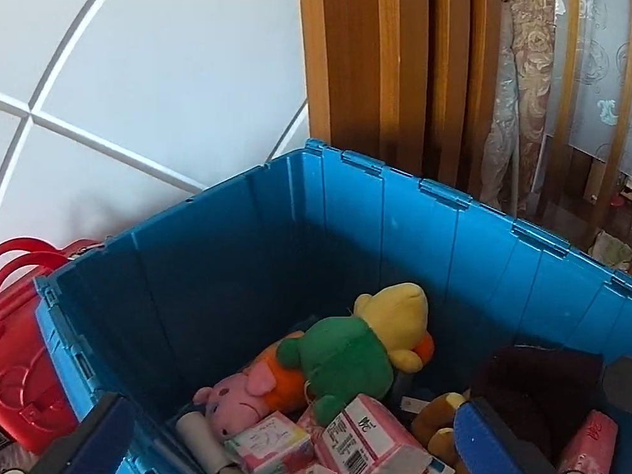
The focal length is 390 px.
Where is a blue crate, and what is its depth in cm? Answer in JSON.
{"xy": [155, 313], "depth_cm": 46.5}
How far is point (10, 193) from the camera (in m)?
0.45
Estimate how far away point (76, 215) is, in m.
0.54
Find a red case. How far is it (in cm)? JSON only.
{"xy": [0, 356], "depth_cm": 37.3}
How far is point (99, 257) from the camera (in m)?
0.39
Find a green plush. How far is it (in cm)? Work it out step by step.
Location: (341, 356)
Opposite edges: (307, 381), (381, 343)
Size in the image = √((381 - 307)² + (381 - 343)²) = 83 px
Real size ≈ 9.9 cm
Distance = focal length × real size / size in the image = 390 × 9.9 / 83 = 46.5 cm
